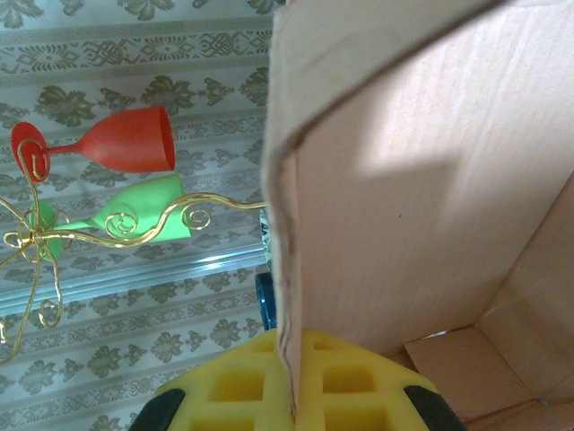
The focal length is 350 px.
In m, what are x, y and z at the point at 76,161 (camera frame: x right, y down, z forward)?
(-0.332, -0.084, 0.541)

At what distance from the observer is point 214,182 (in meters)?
0.671

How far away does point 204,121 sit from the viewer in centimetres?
54.0

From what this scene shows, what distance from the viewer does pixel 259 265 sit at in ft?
3.029

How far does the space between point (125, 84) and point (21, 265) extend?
527mm

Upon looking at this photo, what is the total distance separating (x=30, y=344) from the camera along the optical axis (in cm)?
78.0

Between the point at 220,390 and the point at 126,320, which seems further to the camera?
the point at 126,320

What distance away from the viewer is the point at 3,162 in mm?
508

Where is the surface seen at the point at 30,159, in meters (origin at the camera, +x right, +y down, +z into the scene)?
(-0.310, -0.067, 0.413)

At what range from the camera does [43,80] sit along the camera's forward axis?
423 millimetres

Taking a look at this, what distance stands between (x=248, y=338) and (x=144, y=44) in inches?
25.35

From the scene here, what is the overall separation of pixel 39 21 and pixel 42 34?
1.5cm

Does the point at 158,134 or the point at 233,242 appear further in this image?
the point at 233,242

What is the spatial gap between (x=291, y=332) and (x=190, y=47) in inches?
17.97

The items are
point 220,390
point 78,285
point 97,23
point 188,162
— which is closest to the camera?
point 220,390

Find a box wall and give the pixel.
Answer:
(421, 197)

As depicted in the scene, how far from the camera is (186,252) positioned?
0.860 meters

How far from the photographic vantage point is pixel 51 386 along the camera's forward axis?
0.739 m
